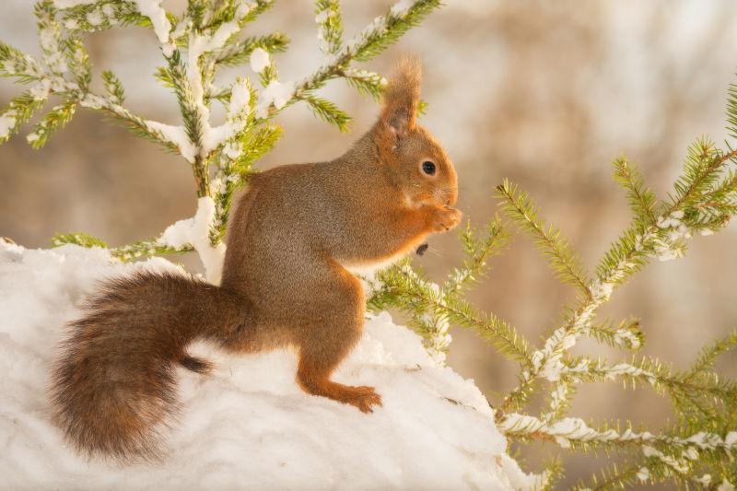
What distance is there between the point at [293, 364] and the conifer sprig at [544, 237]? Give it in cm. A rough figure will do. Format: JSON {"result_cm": 17}
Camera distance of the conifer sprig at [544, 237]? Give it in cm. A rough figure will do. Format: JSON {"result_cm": 56}
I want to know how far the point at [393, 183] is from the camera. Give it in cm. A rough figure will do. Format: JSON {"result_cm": 65}
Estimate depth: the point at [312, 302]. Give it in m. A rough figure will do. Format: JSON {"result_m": 0.58}
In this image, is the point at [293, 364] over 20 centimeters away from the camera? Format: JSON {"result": true}
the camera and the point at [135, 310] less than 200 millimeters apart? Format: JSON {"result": false}
